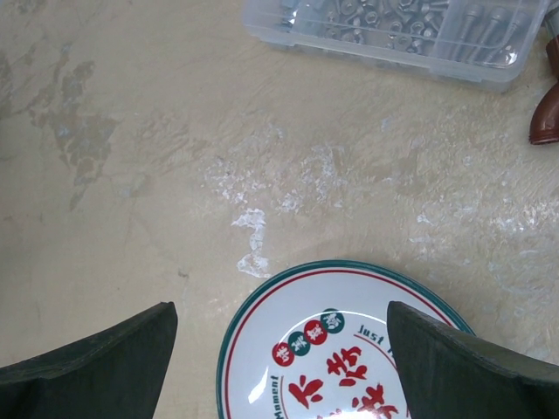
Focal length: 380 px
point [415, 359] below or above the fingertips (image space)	below
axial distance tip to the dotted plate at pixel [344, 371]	4 centimetres
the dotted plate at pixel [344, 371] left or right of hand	right
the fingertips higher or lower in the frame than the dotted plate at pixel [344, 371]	higher
